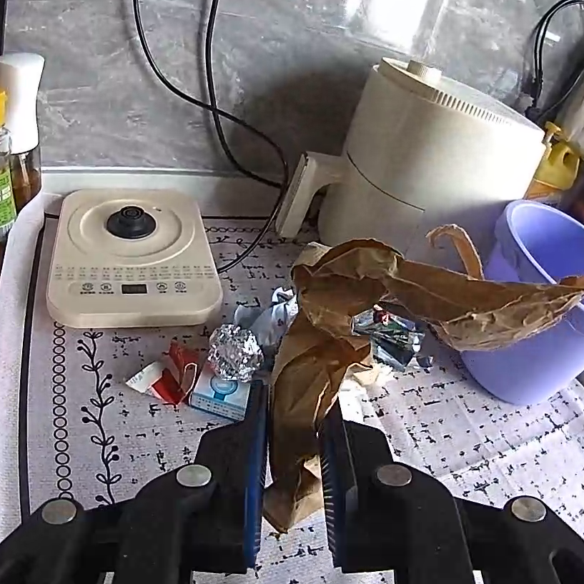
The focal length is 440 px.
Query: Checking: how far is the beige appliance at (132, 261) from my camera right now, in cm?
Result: 42.9cm
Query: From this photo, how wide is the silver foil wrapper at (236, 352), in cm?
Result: 4.2cm
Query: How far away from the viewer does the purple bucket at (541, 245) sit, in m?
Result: 0.474m
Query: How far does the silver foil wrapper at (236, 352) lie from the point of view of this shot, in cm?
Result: 33.4cm
